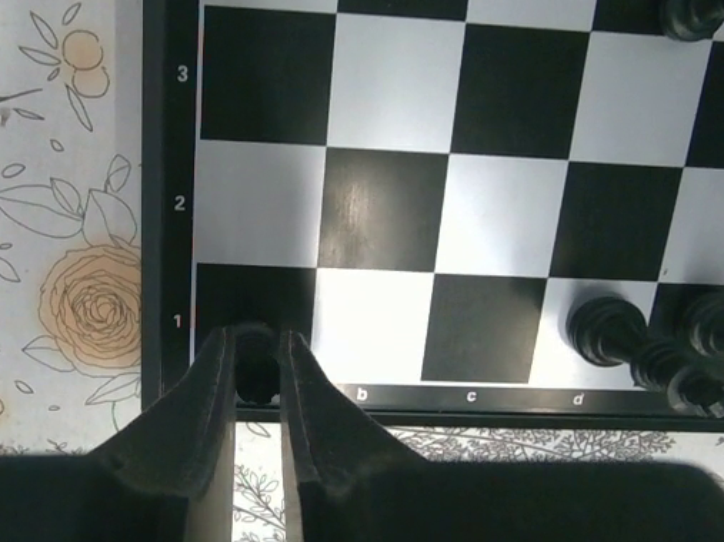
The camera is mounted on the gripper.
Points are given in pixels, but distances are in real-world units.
Going straight from the spot at (132,256) to the spot at (616,146) covers 13.4 centimeters.
Ranking the spot at (636,442) and the spot at (132,256) by depth, the farther comes out as the spot at (636,442).
Of the spot at (517,372) and the spot at (416,69), nearest the camera position is the spot at (416,69).
The distance between the lens and the spot at (559,154) is 16.7 centimeters.
Seen from the camera, the spot at (616,146) lies at a depth of 16.9 centimeters.
Seen from the camera, the spot at (513,323) lies at a depth of 17.7 centimeters.
